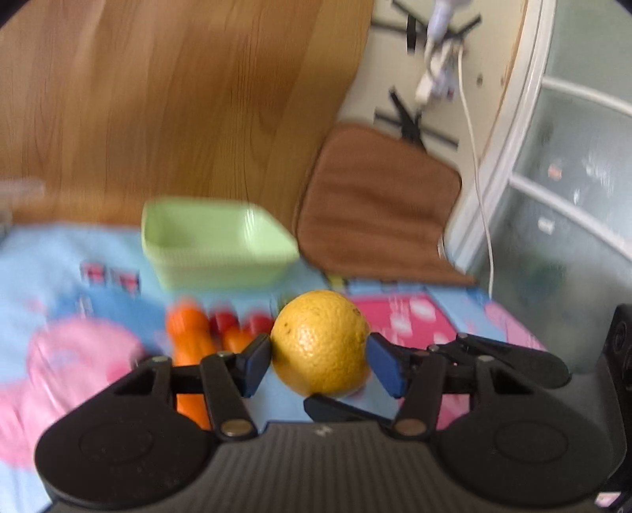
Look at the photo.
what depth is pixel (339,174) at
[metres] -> 0.483
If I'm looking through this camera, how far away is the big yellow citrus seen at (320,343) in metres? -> 0.135
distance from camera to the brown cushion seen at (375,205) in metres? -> 0.540
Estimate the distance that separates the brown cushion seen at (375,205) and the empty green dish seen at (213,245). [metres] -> 0.303
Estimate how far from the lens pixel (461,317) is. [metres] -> 0.408
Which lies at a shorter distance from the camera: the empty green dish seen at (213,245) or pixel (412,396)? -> pixel (412,396)
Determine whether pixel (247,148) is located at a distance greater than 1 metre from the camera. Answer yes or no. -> no
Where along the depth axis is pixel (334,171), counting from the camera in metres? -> 0.478
